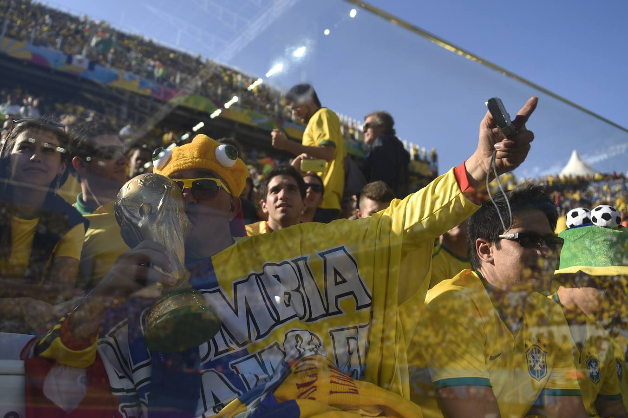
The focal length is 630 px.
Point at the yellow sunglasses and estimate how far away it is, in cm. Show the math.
Pixel: (202, 186)
Edge pixels: (172, 180), (230, 191)
Span in the image = sqrt((230 - 172)**2 + (191 - 180)**2) = 59 px
Physical span ~ 13.6 cm
Depth = focal length * physical span / span in the image = 630 * 13.6 / 59 = 145.2 cm
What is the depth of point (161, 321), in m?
1.105
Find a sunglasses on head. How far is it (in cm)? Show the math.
Pixel: (534, 240)
Edge pixels: (499, 236), (562, 243)
Span in the image = sqrt((562 - 499)**2 + (243 - 236)**2) = 63 px
Physical span ~ 13.1 cm
Depth = focal length * physical span / span in the image = 630 * 13.1 / 63 = 131.0 cm
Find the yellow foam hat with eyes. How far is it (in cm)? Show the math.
Pixel: (204, 160)
Edge pixels: (153, 153), (248, 171)
Span in the image = sqrt((248 - 153)**2 + (171 - 153)**2) = 97 px
Physical span ~ 23.4 cm
Depth = focal length * physical span / span in the image = 630 * 23.4 / 97 = 152.0 cm
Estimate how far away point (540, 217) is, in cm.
133.0
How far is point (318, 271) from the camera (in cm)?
144.4
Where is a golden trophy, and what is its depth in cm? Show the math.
Pixel: (171, 231)
Edge pixels: (144, 173), (187, 348)
Span in the image = sqrt((187 - 144)**2 + (348 - 173)**2) = 180 px
Physical span ~ 35.1 cm
Depth = focal length * physical span / span in the image = 630 * 35.1 / 180 = 122.8 cm
